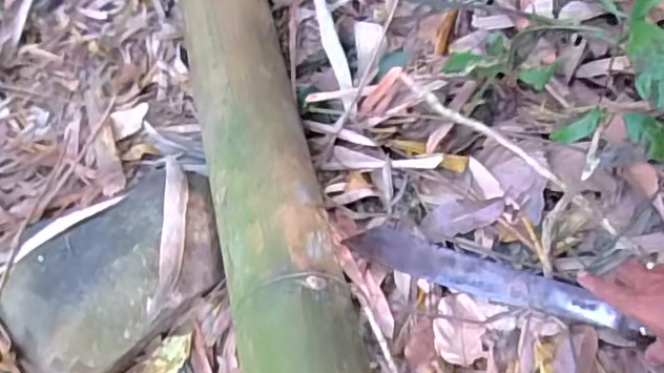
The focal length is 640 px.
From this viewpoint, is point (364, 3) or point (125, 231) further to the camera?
point (364, 3)

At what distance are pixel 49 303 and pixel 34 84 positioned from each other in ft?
1.796

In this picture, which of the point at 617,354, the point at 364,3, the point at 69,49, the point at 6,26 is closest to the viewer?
the point at 617,354

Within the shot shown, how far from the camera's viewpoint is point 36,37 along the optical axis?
48.25 inches

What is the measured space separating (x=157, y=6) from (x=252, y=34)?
33.9cm

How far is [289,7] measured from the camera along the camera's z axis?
0.945m

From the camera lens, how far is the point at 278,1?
96.5 centimetres

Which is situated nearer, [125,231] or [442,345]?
[442,345]

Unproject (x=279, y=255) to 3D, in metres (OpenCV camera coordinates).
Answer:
(-0.053, 0.071, 0.650)

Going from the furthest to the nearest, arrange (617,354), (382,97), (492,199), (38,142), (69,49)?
(69,49) → (38,142) → (382,97) → (492,199) → (617,354)

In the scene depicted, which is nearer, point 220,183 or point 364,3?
point 220,183

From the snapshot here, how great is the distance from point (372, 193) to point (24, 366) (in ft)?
1.495

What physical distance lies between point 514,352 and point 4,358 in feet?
1.878

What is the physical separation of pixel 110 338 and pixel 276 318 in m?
0.205

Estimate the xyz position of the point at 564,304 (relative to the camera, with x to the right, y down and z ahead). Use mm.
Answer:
(227, 115, 620)

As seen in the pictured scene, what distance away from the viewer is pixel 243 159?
2.360 ft

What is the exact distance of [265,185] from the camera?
69.5cm

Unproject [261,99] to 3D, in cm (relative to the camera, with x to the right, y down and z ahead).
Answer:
(-8.6, -10.5, 77.0)

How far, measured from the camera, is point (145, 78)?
103.5 cm

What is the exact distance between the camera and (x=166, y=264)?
0.705 metres

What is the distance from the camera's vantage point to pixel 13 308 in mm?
712

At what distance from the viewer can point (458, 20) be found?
31.70 inches

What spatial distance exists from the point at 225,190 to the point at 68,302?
209 millimetres
